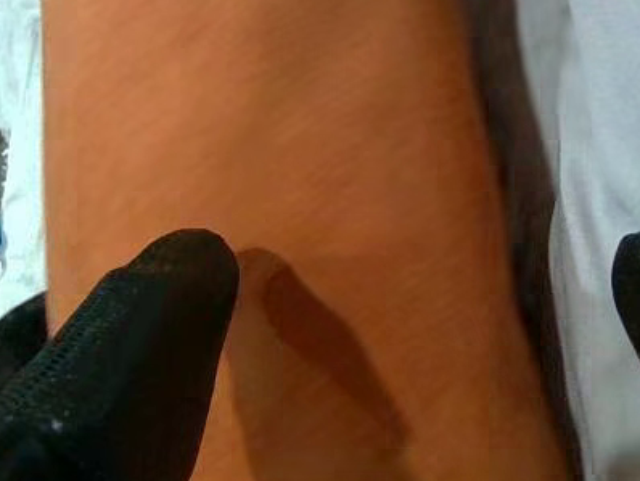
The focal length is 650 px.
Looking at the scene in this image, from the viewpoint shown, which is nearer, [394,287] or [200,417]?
[200,417]

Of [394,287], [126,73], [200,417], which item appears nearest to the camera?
[200,417]

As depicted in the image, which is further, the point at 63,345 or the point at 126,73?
the point at 126,73

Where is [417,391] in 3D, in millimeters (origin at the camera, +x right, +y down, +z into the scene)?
(17, 25, 110)

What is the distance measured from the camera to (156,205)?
129 millimetres

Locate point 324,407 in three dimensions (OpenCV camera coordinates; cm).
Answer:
(0.1, 2.8, 11.1)

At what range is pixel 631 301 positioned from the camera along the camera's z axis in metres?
0.094

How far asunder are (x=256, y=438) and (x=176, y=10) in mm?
86

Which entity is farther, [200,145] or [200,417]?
[200,145]

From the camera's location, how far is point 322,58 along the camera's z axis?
0.125 metres

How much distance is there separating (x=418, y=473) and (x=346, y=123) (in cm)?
6.2

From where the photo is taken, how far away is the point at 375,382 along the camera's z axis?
111mm

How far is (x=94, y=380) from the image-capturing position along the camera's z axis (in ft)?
0.219

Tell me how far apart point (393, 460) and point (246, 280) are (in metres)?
0.040

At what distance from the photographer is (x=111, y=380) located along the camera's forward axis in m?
0.067

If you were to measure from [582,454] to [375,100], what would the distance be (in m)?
0.078

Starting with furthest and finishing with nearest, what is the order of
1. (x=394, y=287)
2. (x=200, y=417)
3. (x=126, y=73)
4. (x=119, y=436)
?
1. (x=126, y=73)
2. (x=394, y=287)
3. (x=200, y=417)
4. (x=119, y=436)

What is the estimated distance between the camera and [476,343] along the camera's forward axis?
11.3 cm

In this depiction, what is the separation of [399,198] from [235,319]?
3.6 cm

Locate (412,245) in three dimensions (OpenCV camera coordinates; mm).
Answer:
(16, 1, 114)

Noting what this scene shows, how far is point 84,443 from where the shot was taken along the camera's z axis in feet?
0.205

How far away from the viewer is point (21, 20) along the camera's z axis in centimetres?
59.4
